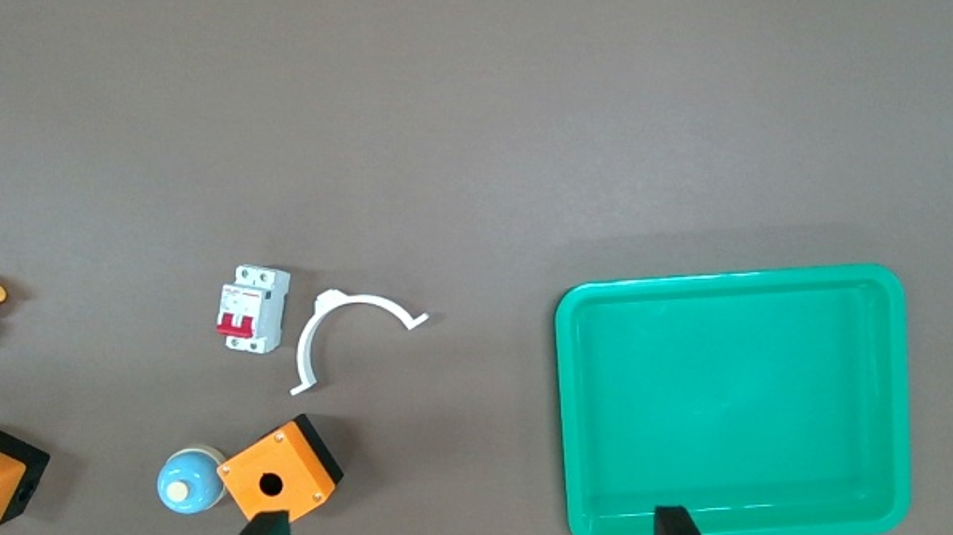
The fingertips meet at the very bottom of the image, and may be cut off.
<question>In the direction the gripper is pointing, how far off is the circuit breaker at 252,311? Tell me briefly.</question>
<answer>About 38.6 cm along the axis.</answer>
<question>Where does the circuit breaker at 252,311 sit laterally compared with the fingertips? Tell me briefly.</question>
<answer>Probably 21.7 cm left.</answer>
